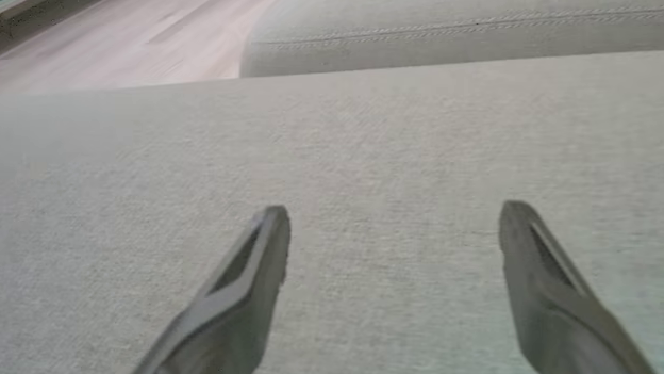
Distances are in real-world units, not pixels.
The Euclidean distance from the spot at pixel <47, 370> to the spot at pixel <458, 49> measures 39.6 centimetres.
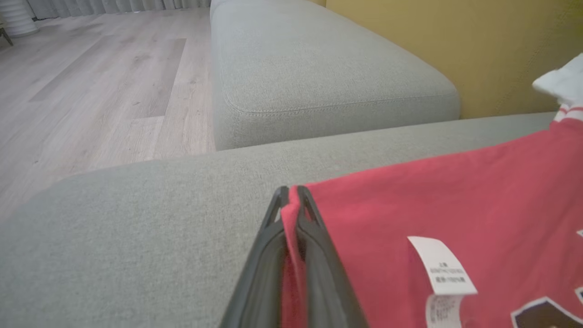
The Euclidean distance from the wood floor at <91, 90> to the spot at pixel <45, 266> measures 140.1 centimetres.
